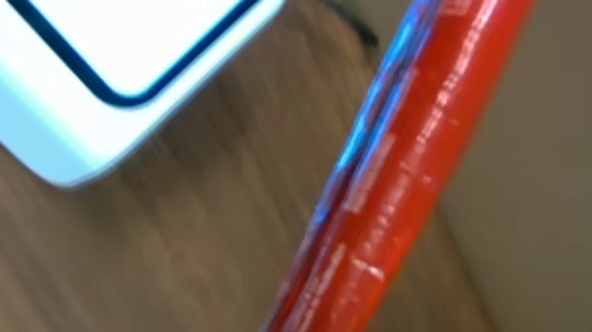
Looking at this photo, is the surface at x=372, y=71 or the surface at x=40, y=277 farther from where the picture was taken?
the surface at x=372, y=71
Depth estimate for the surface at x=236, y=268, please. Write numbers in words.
thirty-three centimetres
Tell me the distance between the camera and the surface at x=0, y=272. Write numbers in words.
twenty-six centimetres
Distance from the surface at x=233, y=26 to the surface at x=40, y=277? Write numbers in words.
fourteen centimetres
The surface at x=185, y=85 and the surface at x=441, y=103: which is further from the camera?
the surface at x=185, y=85
